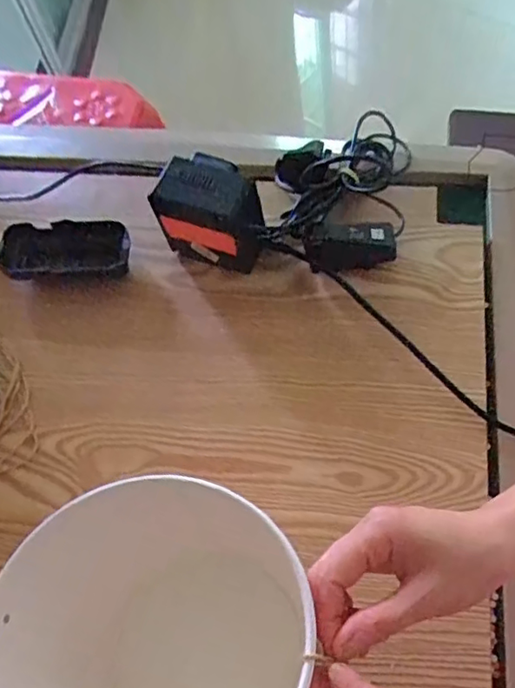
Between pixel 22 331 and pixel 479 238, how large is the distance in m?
0.408

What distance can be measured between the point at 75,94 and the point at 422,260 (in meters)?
0.707

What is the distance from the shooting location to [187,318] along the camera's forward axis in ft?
1.719

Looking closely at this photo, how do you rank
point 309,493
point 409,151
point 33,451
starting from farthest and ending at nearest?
point 409,151
point 33,451
point 309,493

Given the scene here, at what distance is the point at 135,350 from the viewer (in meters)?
0.514

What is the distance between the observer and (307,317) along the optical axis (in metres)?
0.504

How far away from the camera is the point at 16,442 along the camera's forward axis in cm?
48.6

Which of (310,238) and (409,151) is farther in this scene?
(409,151)

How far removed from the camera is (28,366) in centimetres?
51.5

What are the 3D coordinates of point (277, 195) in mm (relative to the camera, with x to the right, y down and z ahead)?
(23, -134, 580)

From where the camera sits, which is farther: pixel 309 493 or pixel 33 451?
pixel 33 451

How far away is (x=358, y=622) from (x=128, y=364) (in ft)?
1.031

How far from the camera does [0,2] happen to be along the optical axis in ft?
6.463

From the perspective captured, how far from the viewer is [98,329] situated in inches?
20.93

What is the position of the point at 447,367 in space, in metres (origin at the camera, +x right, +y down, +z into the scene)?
(0.156, 0.020, 0.457)

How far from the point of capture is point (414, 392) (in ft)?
1.481

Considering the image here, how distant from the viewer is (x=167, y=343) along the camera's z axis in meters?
0.513

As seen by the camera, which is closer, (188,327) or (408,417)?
(408,417)

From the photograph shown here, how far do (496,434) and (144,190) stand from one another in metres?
0.395

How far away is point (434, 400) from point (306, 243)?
0.563ft

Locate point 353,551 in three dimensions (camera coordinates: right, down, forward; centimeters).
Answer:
(4.8, 10.4, 27.2)

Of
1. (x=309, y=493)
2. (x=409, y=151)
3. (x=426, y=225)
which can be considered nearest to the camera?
(x=309, y=493)

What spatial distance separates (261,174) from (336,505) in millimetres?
353
